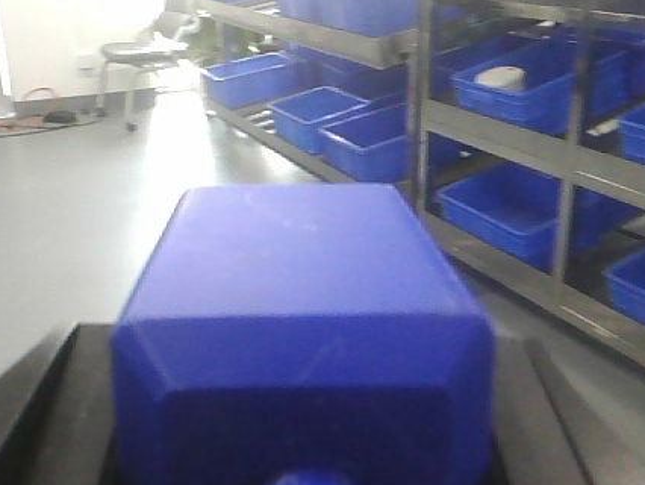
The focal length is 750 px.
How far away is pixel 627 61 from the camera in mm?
2251

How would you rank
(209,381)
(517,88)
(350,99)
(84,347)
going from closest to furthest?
(209,381), (84,347), (517,88), (350,99)

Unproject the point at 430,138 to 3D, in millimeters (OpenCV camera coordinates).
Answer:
(366, -353, 2557)

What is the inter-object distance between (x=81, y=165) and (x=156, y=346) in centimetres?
383.8

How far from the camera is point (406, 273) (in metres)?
0.089

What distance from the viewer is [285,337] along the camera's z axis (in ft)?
0.255

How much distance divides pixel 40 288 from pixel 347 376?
2.598 metres

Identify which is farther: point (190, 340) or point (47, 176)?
point (47, 176)

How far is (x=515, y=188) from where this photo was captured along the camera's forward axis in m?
2.605

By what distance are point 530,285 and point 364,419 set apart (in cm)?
220.4

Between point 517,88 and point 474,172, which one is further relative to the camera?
point 474,172

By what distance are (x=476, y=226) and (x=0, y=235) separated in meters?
1.831

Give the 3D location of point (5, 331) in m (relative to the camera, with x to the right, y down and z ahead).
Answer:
(-0.959, 0.268, 2.231)

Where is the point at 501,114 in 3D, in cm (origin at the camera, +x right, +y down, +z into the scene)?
(51.3, -36.9, 218.1)

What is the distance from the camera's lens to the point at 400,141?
2.696 m

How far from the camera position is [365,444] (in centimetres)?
7.6

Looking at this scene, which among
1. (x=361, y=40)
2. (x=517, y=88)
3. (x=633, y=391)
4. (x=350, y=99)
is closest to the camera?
(x=633, y=391)

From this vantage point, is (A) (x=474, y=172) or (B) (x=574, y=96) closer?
(B) (x=574, y=96)

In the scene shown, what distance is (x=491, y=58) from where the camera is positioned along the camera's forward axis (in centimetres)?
251.2

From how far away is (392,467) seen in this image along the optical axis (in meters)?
0.077

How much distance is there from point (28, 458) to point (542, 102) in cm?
216.4

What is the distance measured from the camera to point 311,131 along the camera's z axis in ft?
9.983
